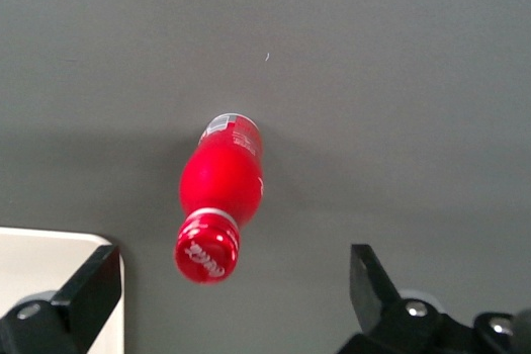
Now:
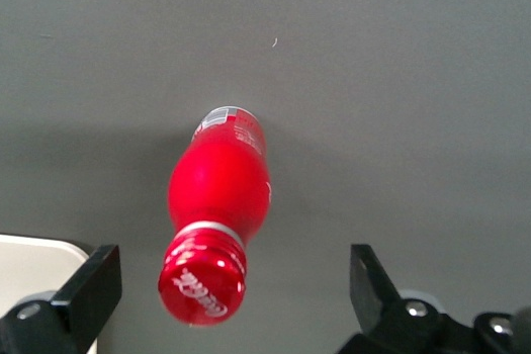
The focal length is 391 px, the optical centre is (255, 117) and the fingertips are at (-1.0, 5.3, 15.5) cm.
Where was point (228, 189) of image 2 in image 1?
[226, 184]
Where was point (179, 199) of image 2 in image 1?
[188, 192]
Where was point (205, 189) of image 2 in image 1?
[208, 183]
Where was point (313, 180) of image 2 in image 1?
[307, 177]
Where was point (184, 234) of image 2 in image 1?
[192, 217]
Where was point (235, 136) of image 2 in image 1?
[232, 140]
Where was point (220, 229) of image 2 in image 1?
[220, 214]
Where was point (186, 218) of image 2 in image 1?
[194, 206]
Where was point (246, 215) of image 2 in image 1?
[241, 204]
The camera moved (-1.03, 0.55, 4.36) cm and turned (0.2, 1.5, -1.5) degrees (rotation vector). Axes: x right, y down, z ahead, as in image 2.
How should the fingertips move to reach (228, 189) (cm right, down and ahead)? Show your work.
In image 1: (226, 184)
Lens distortion: small
Without the rotation = (226, 184) rotated by (-0.2, -1.5, 1.5) degrees = (214, 185)
Disparity in x = 214 - 228 = -14 px
Pixels from centre = 214 - 255 = -41 px
Depth = (focal length * move right - pixels from centre * move ahead) / disparity = (391 * (-1.03) - (-41) * 4.36) / (-14) = (-402.73 - (-178.76)) / (-14) = -223.97 / (-14) = 16.0 cm
Right of the camera = (x - centre x) * depth / focal length = (228 - 255) * 16.0 / 391 = -1.1 cm
Down from the camera = (y - centre y) * depth / focal length = (189 - 117) * 16.0 / 391 = 2.9 cm
From the fingertips = (right, down, depth) - fingertips = (-1.1, 2.9, 16.0) - (-1.0, 5.3, 15.5) = (-0.1, -2.4, 0.5) cm
Is that point where the fingertips would close? no
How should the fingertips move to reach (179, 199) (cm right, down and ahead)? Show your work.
In image 1: (188, 192)
Lens distortion: small
Without the rotation = (188, 192) rotated by (-0.2, -1.5, 1.5) degrees = (175, 192)
Disparity in y = 192 - 199 = -7 px, too small to triangulate
Estimated depth ~ 16.5 cm
Right of the camera = (x - centre x) * depth / focal length = (179 - 255) * 16.5 / 391 = -3.2 cm
Down from the camera = (y - centre y) * depth / focal length = (199 - 117) * 16.5 / 391 = 3.5 cm
From the fingertips = (right, down, depth) - fingertips = (-3.2, 3.5, 16.5) - (-1.0, 5.3, 15.5) = (-2.2, -1.8, 1.0) cm
Is that point where the fingertips would close? maybe
